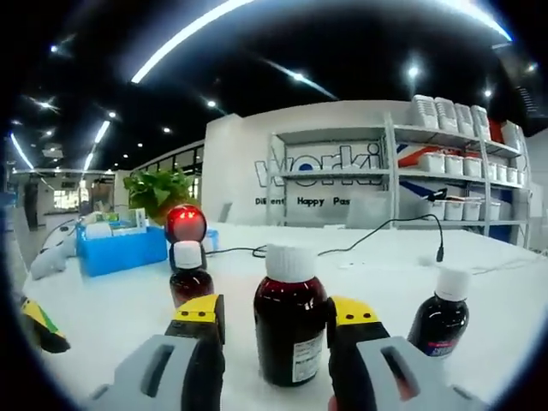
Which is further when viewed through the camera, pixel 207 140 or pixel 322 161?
pixel 207 140

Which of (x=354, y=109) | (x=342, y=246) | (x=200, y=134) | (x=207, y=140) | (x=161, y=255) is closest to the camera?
(x=161, y=255)

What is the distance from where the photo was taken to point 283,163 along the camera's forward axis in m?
2.66

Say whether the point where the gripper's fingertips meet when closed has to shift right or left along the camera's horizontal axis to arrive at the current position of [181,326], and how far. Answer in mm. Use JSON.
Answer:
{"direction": "left", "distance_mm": 54}

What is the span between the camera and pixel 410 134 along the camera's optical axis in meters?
1.76

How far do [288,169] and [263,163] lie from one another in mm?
435

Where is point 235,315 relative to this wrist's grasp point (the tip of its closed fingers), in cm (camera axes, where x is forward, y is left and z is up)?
(6.6, 6.8, -7.5)

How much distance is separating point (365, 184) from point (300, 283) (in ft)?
8.27

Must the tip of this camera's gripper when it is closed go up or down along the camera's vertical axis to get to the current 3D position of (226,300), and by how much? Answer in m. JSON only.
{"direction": "down", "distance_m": 0.074}

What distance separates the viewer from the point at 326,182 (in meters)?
2.49

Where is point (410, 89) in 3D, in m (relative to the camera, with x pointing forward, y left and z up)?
(1.917, -2.139, 2.007)

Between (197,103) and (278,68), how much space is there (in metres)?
1.72

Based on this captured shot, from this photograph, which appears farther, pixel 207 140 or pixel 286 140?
pixel 207 140

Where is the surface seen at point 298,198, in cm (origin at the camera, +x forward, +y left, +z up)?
(262.7, -24.6, 17.8)

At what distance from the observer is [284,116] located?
2.72 m

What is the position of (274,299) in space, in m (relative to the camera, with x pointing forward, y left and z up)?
(0.090, 0.004, -0.048)

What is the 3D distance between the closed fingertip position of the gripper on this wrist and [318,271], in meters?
0.24

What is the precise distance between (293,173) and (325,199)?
1.960 ft

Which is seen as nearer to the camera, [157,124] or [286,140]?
[286,140]

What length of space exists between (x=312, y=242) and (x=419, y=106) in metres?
2.40

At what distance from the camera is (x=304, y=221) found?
2539 mm

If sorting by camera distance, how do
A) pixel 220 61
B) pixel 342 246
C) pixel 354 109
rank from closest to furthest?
pixel 342 246 → pixel 220 61 → pixel 354 109

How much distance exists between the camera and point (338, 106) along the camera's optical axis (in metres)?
2.41

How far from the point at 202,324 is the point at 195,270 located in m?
0.11

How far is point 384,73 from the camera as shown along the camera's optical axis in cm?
181.9

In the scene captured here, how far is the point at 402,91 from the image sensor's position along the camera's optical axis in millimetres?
2005

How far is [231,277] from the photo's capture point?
31.5 cm
